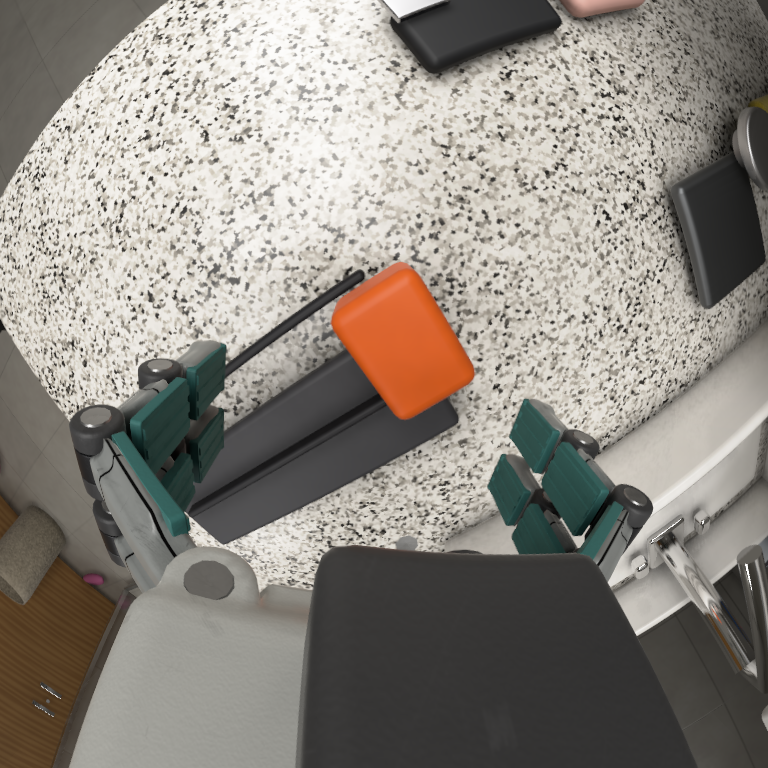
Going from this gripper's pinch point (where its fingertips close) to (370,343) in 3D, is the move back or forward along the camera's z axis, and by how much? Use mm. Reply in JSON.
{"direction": "forward", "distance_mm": 42}

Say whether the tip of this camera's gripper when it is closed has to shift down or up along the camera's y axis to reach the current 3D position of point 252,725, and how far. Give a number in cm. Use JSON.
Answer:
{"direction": "down", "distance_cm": 2.1}

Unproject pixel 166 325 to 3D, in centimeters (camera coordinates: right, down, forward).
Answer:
(-18.3, -4.9, 27.3)

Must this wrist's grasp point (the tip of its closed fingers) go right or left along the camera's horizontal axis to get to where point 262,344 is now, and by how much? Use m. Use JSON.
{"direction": "left", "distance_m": 0.076}

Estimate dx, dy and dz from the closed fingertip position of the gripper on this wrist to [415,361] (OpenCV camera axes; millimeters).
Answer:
(22, -28, 47)

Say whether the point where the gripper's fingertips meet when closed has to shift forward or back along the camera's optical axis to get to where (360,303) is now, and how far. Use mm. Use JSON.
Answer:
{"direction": "forward", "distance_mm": 35}

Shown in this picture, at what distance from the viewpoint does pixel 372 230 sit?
25.4 centimetres

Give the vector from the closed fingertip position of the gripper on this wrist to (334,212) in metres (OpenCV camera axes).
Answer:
(-0.030, -0.140, 0.098)

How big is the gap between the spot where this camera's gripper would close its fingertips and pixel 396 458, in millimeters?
164

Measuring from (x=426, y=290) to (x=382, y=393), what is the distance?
61 mm

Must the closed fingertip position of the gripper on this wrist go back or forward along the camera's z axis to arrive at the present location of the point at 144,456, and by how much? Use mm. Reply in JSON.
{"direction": "back", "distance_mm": 70}

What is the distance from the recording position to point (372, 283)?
0.640 feet

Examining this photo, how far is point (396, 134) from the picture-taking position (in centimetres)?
22.5

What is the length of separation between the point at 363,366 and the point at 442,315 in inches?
1.96

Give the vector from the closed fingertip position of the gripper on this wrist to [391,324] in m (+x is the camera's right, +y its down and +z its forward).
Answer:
(0.009, -0.046, 0.038)

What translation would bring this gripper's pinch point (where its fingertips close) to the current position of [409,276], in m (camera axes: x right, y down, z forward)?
(0.018, -0.070, 0.030)

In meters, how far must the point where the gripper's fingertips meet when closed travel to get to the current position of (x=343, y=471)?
0.169

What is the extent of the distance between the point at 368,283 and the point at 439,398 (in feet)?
0.250

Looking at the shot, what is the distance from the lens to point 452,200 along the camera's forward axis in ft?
0.809

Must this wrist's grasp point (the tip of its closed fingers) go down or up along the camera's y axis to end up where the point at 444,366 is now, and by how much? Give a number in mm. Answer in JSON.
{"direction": "up", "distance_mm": 26}
